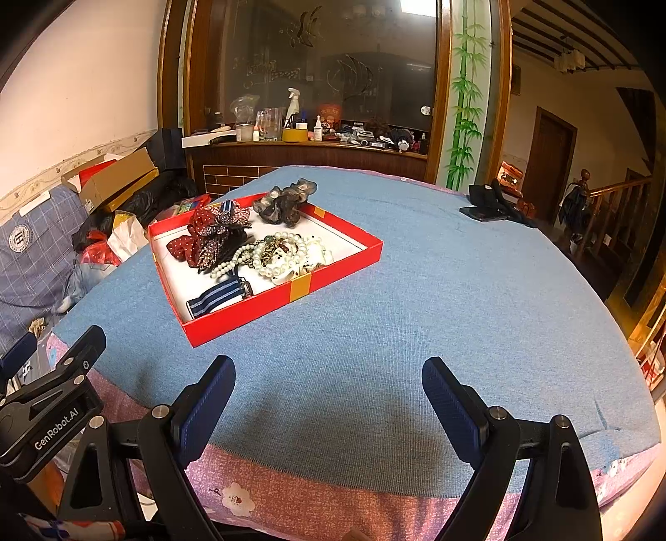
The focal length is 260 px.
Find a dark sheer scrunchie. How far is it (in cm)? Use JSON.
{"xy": [287, 202], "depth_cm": 36.7}
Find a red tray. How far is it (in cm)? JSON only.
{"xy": [267, 306], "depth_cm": 25.0}
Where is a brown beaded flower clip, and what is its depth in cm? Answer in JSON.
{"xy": [212, 241], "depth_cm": 29.1}
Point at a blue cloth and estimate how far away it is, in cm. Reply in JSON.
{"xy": [416, 312], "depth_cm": 26.6}
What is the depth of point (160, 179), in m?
0.95
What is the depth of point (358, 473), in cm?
13.4
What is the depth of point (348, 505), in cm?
11.4
